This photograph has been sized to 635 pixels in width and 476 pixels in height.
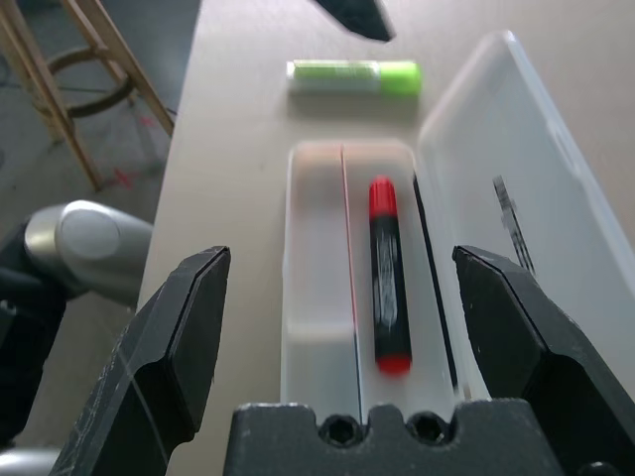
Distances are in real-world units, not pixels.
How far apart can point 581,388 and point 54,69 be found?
1626 mm

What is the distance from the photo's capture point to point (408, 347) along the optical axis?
0.631ft

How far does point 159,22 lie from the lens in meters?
1.785

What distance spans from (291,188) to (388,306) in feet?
0.365

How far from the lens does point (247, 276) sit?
236 millimetres

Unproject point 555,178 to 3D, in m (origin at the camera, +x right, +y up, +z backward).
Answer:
(0.100, 0.024, -0.159)

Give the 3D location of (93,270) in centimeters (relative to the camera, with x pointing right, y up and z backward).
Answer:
(-21.9, -3.3, -39.1)

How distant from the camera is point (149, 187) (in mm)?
1240

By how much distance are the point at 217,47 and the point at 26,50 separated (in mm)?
806

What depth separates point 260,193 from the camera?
0.890ft

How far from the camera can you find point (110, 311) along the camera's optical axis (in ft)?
3.532

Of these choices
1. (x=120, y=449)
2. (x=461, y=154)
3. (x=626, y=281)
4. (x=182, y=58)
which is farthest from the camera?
(x=182, y=58)

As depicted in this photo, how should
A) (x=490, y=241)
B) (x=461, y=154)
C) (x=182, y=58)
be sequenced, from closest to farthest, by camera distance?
(x=490, y=241) → (x=461, y=154) → (x=182, y=58)

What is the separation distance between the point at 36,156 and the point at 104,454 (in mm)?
1583

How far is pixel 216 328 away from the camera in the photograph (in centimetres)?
10.8

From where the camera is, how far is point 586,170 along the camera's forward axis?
146 millimetres

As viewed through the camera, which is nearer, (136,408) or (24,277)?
(136,408)

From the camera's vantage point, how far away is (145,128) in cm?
139.4

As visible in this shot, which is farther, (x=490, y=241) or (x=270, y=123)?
(x=270, y=123)

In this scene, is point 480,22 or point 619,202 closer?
point 619,202

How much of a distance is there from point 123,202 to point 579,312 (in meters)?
1.274

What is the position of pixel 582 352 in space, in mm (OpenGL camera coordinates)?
(53, -23, -76)

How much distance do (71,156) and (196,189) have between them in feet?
4.256
